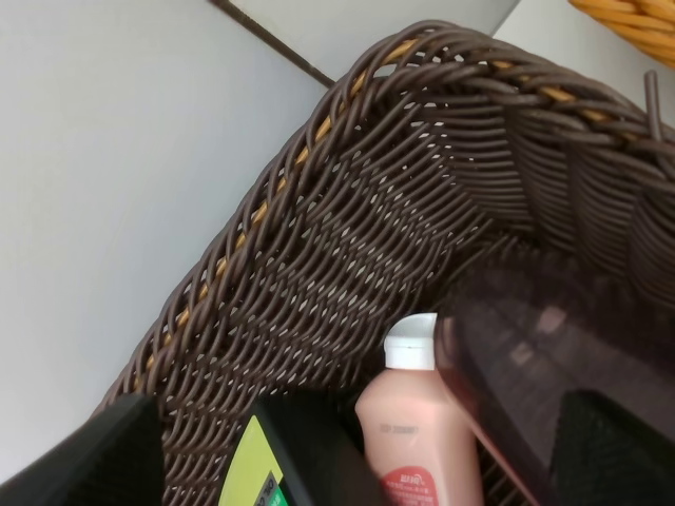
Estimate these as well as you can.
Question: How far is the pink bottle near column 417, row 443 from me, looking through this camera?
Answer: About 222 mm

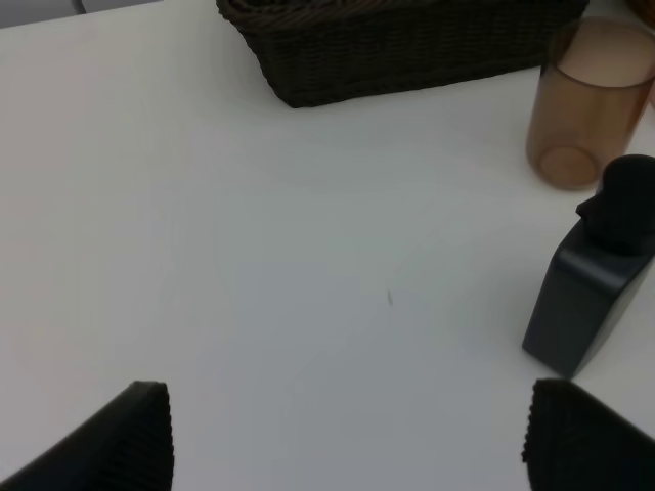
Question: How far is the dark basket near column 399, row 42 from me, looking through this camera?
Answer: About 454 mm

